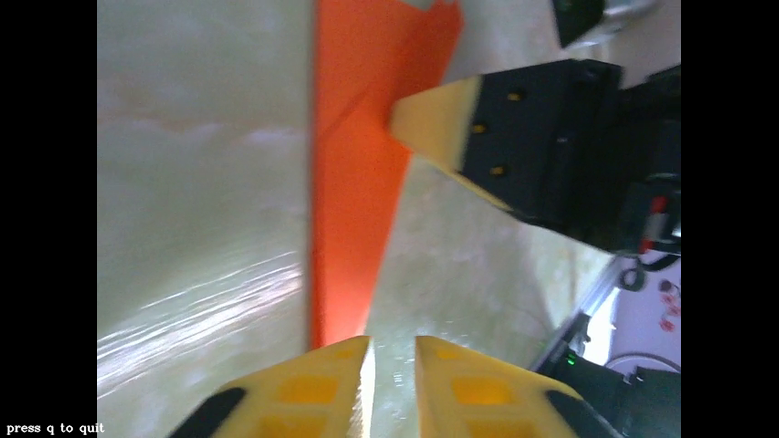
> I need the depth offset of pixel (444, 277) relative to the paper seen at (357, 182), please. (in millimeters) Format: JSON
{"value_mm": 63}
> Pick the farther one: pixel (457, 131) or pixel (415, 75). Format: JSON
{"value": "pixel (415, 75)"}
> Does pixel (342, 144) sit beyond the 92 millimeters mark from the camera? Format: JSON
{"value": true}
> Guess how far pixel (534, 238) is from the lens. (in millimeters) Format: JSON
{"value_mm": 305}
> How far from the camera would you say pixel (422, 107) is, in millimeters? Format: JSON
{"value_mm": 143}
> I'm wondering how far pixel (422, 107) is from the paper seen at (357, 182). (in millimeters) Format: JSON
{"value_mm": 40}
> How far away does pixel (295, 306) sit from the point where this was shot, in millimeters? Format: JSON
{"value_mm": 139}
